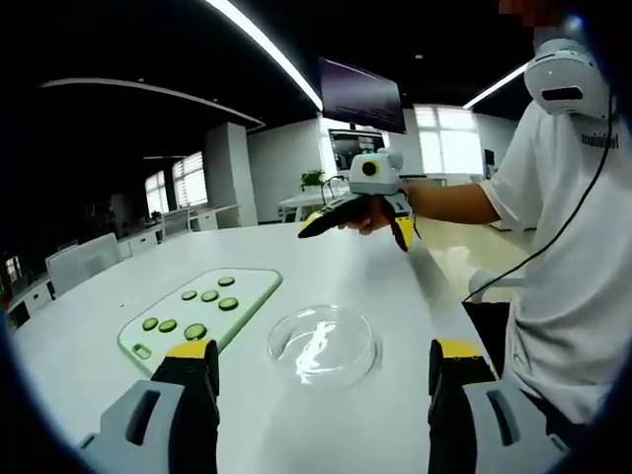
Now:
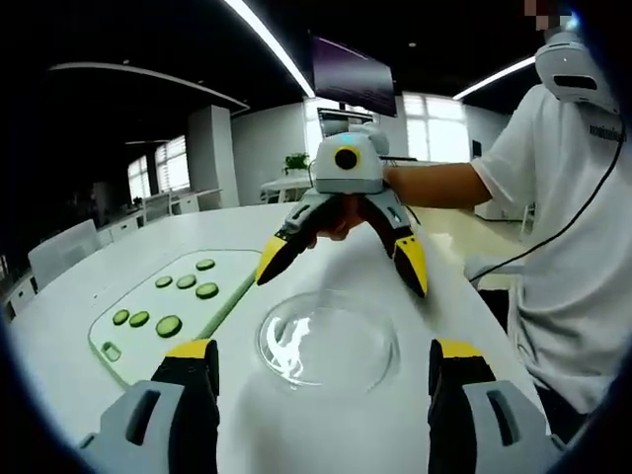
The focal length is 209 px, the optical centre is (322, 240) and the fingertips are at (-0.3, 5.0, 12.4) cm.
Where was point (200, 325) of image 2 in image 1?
[222, 332]
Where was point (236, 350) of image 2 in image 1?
[252, 351]
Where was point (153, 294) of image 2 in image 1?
[179, 306]
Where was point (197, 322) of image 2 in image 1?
[220, 329]
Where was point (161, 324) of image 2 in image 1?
[188, 330]
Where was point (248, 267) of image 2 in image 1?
[265, 284]
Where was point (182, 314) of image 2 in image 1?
[206, 323]
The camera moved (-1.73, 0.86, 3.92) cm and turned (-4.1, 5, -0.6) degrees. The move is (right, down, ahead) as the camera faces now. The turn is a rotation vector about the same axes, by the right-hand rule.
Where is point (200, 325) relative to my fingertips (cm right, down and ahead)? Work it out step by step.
Match in image 1: (222, 332)
Lens distortion: too large to triangulate
Depth: about 16.7 cm
Right of the camera: about -11.8 cm
Down from the camera: about 8.3 cm
Offset = (right, down, depth) - fingertips = (-11.8, 8.3, 16.7) - (-0.3, 5.0, 12.4) = (-11.5, 3.3, 4.3) cm
Is that point where the fingertips would close? no
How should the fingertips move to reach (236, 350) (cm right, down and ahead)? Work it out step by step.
Match in image 1: (252, 351)
Lens distortion: too large to triangulate
Depth: about 14.7 cm
Right of the camera: about -7.2 cm
Down from the camera: about 9.2 cm
Offset = (right, down, depth) - fingertips = (-7.2, 9.2, 14.7) - (-0.3, 5.0, 12.4) = (-6.9, 4.2, 2.3) cm
Is that point where the fingertips would close? no
